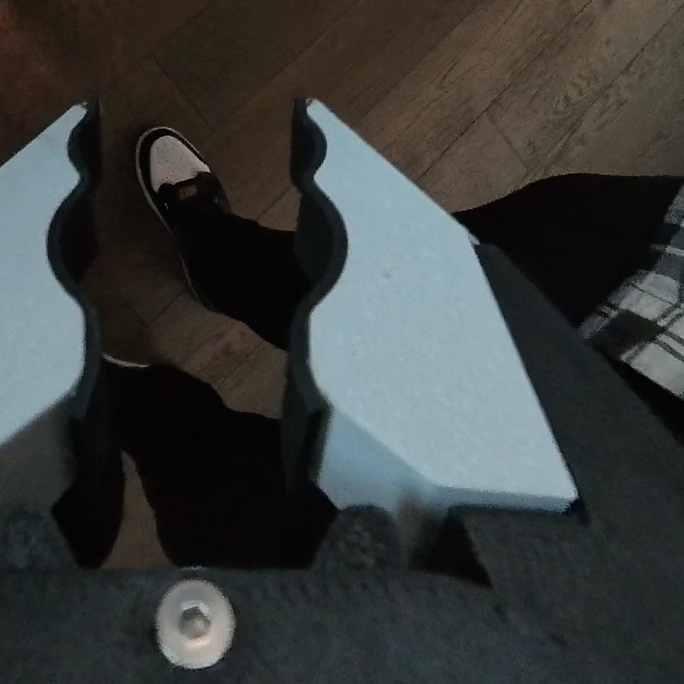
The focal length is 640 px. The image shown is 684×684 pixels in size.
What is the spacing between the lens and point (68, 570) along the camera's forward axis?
0.182 feet

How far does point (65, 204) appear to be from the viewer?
0.300 feet

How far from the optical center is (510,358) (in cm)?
8.4

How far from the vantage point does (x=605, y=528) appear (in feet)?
0.236

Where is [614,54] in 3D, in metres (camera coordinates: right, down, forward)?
(0.562, -0.620, 1.401)

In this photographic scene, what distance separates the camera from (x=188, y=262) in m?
0.992

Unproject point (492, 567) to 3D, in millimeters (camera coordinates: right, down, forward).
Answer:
(12, 18, 67)

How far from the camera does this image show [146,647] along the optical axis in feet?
0.176

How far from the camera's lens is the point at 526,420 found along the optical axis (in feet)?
0.257

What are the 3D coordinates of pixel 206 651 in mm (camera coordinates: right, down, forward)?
(-11, 23, 56)

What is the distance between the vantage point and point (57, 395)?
69 mm

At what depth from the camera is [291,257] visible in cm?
71.1
